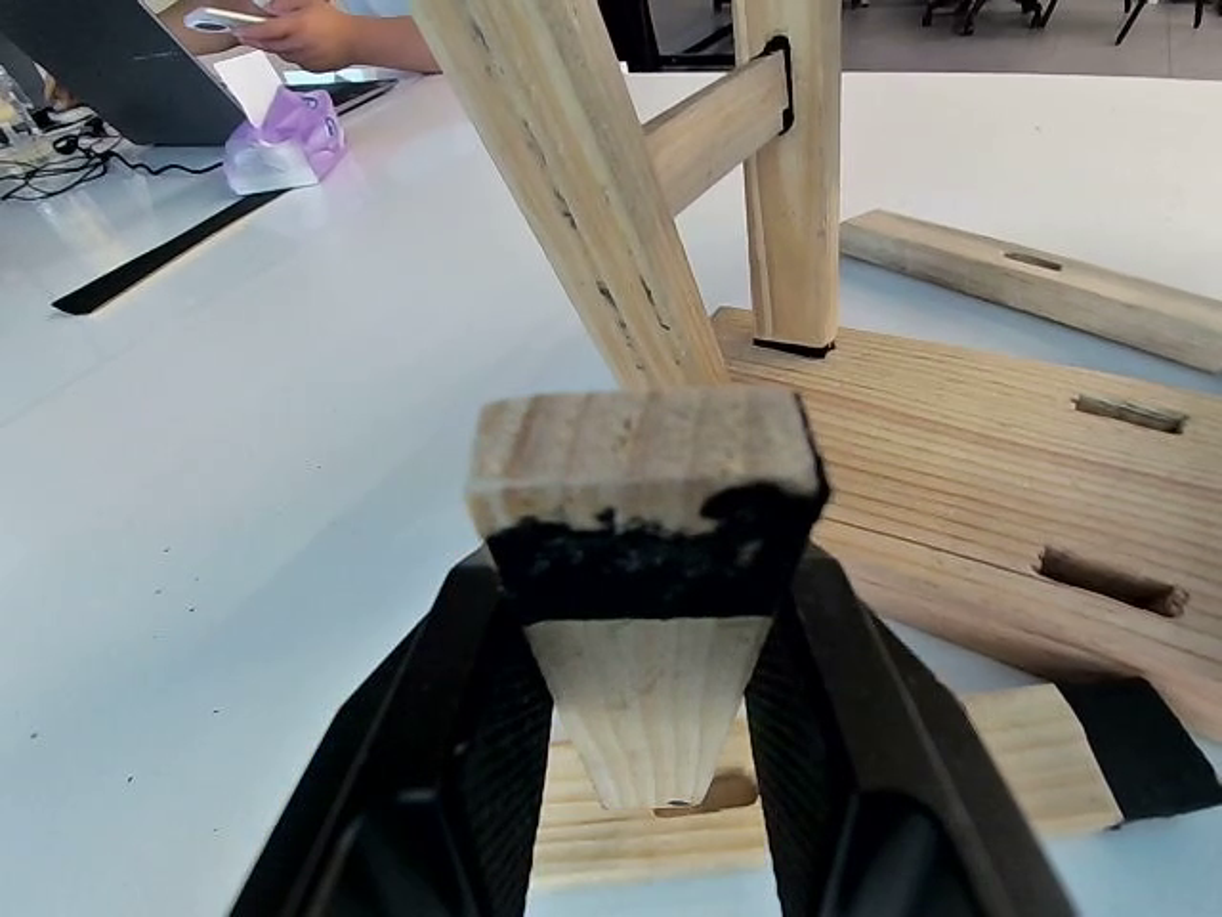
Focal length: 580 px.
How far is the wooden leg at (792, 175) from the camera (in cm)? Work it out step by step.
True span ≈ 3.6 cm
Endpoints: (745, 175), (837, 175)
Span in pixels = 837 - 745 = 92 px
Distance = focal length · true span / span in pixels = 580 · 3.6 / 92 = 22.7 cm
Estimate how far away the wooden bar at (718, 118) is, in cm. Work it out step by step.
True span ≈ 2.7 cm
Endpoints: (701, 90), (742, 159)
Span in pixels = √((742 - 701)² + (159 - 90)²) = 80 px
Distance = focal length · true span / span in pixels = 580 · 2.7 / 80 = 19.6 cm
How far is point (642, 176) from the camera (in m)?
0.143
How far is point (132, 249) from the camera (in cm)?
56.4
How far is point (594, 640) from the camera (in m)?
0.068
